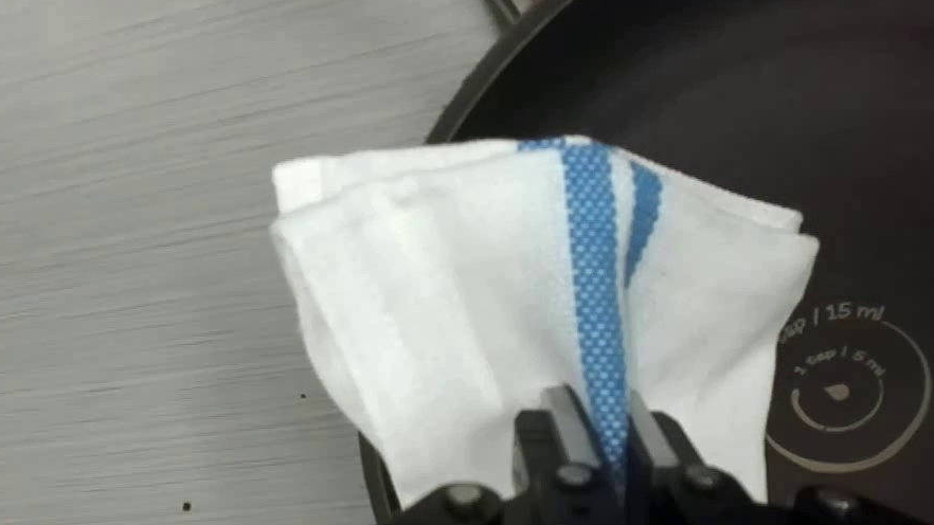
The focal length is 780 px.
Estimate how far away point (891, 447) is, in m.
0.26
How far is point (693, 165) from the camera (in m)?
0.26
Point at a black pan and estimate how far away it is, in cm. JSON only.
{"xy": [895, 102], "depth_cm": 23.8}
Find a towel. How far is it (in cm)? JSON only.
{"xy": [509, 268], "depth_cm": 15.9}
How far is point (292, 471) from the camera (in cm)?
32.4
